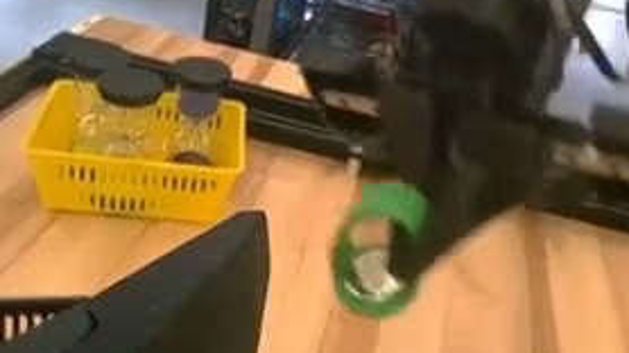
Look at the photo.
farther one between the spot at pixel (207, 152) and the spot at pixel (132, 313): spot at pixel (207, 152)
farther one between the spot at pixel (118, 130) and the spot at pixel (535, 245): spot at pixel (535, 245)
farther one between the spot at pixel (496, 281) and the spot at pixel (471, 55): spot at pixel (496, 281)
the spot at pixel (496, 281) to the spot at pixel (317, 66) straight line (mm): 288
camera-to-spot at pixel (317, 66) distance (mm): 373
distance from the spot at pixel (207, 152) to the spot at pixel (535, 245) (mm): 291
